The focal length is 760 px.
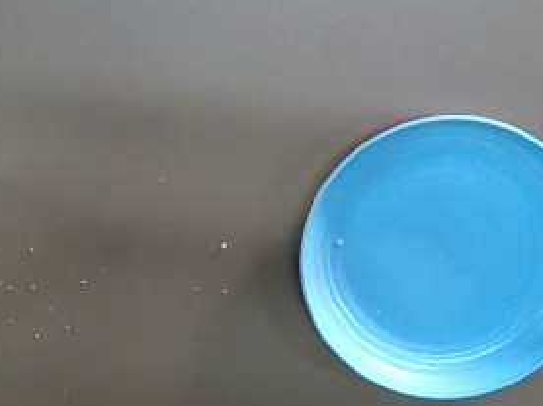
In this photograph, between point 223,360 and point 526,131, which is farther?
point 223,360

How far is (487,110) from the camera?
0.515 m

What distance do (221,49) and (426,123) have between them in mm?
144

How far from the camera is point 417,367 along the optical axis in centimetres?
54.2

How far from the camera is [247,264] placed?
53.7 cm

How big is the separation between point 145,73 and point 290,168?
11.8 centimetres

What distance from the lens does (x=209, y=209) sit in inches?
20.76

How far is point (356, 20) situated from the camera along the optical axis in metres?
0.499

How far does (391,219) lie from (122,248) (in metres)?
0.188

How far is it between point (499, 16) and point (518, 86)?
1.94 inches

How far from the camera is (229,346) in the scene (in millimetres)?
552

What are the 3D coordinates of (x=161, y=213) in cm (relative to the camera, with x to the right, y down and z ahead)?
(-7.7, 0.7, 52.7)

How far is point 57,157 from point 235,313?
16.6 cm

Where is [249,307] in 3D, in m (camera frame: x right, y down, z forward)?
(-0.016, 0.073, 0.545)

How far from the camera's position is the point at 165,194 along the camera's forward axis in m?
0.524

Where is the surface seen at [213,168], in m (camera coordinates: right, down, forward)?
(-0.040, -0.024, 0.520)

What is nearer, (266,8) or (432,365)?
(266,8)

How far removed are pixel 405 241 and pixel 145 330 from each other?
0.195 m

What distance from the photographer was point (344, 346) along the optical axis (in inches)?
20.88

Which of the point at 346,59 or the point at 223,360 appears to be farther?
the point at 223,360

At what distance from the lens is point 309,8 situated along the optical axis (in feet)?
1.628
